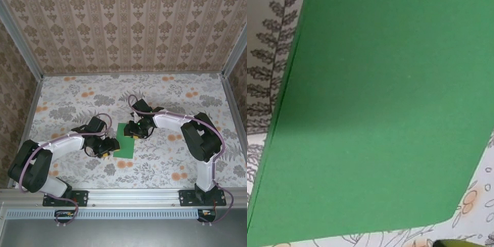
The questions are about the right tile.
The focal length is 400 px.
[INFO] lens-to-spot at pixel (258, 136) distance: 98 millimeters
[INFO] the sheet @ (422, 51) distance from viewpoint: 122 millimeters
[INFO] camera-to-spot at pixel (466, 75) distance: 142 millimeters
